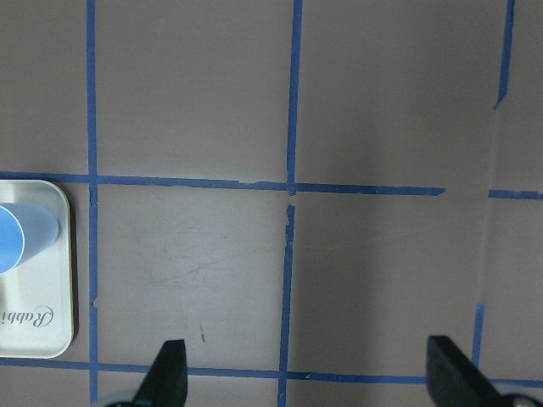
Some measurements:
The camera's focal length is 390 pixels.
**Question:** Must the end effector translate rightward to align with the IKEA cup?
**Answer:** nope

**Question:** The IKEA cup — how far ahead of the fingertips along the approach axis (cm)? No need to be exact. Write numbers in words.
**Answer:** twenty-five centimetres

